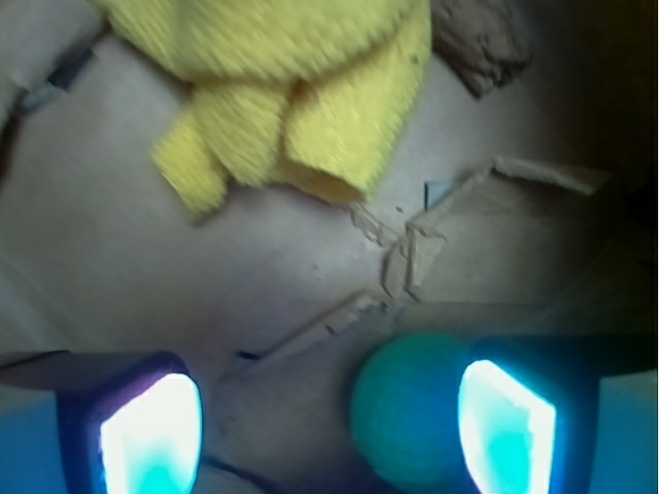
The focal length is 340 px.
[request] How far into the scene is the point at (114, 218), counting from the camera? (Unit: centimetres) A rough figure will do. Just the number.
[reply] 10
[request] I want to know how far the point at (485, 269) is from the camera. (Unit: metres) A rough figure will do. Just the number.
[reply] 0.10
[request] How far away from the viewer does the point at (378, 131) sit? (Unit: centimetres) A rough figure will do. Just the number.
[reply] 7
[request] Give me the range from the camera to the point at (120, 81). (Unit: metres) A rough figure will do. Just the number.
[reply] 0.09
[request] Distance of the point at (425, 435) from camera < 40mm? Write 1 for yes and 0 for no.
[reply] 0
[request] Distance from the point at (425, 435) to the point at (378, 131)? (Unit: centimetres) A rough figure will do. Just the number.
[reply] 7
